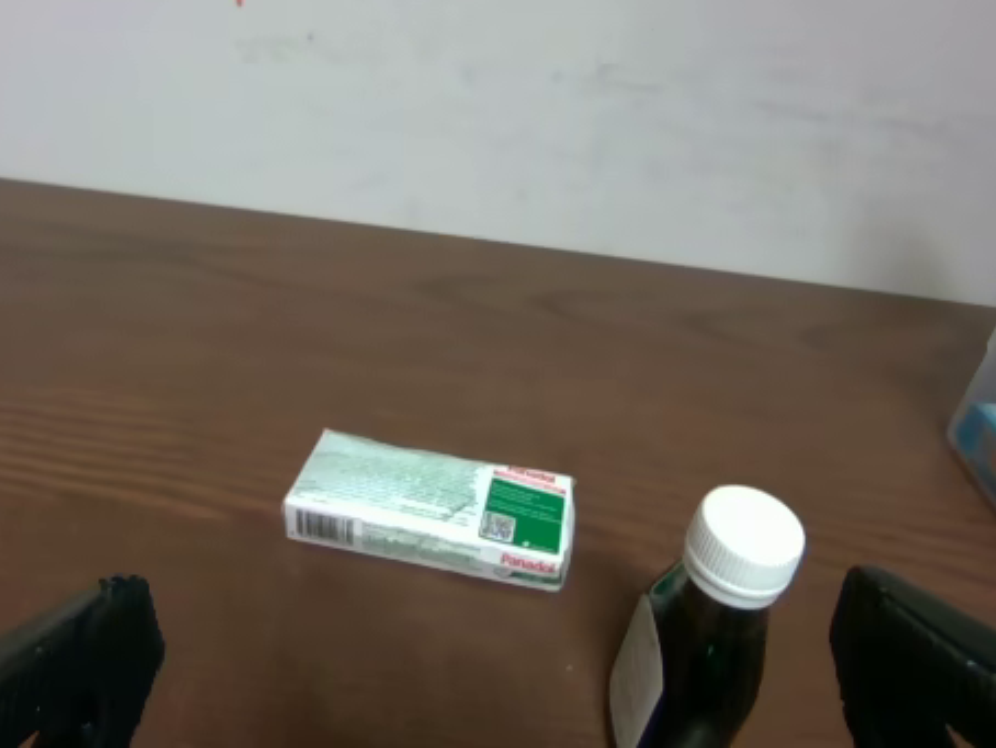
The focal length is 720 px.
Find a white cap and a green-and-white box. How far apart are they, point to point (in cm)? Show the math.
White cap: pixel (744, 547), depth ≈ 19.3 cm
Green-and-white box: pixel (409, 505), depth ≈ 30.4 cm
Difference across the image ≈ 10.3 cm
Depth difference = 30.4 − 19.3 = 11.1 cm
Distance = √(difference across the image² + depth difference²) = √(10.3² + 11.1²) = 15.1 cm
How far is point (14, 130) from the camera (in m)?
0.60
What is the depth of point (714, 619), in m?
0.20
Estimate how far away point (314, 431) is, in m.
0.38
